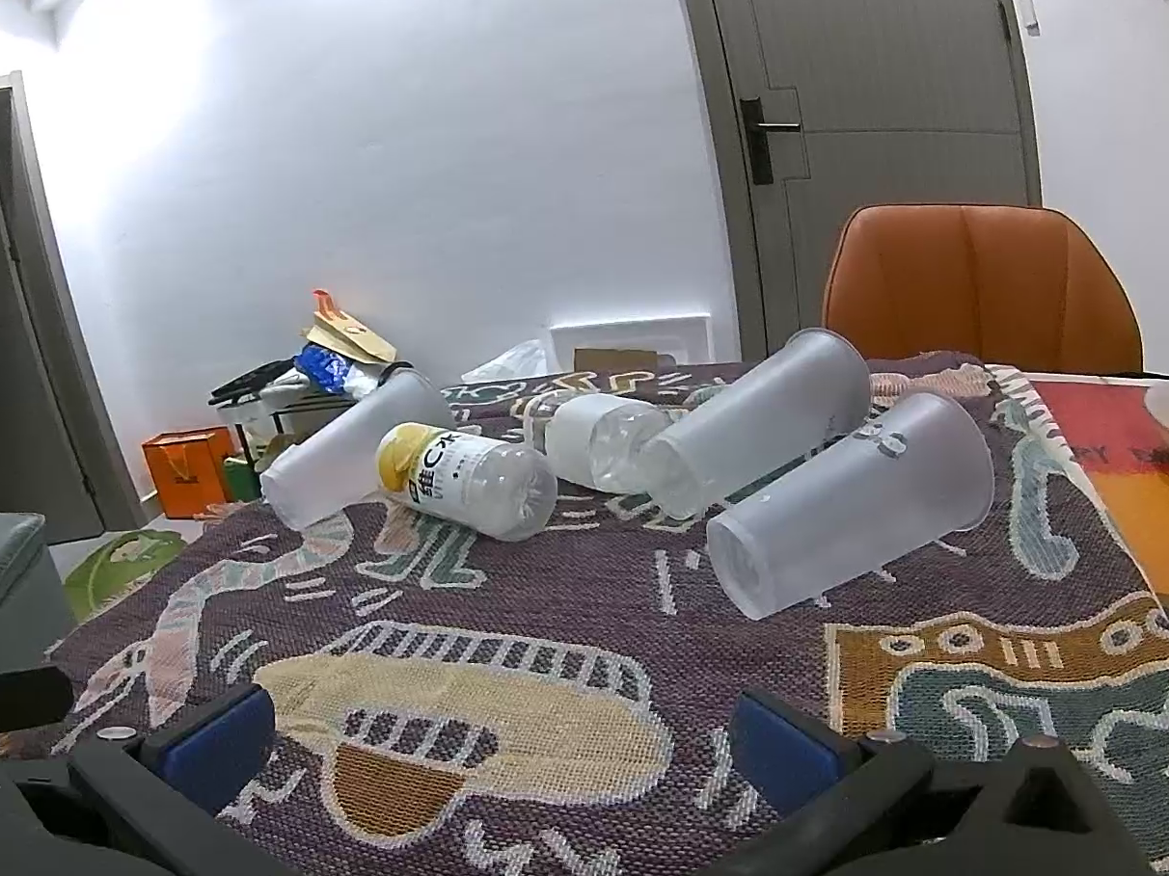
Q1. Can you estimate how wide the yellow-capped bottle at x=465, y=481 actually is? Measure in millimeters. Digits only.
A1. 58

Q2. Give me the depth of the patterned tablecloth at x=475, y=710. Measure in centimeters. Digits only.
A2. 31.7

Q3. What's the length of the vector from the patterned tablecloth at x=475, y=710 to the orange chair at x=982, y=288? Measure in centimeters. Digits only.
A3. 88.6

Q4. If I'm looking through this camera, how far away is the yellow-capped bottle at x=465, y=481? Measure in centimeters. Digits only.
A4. 44.1

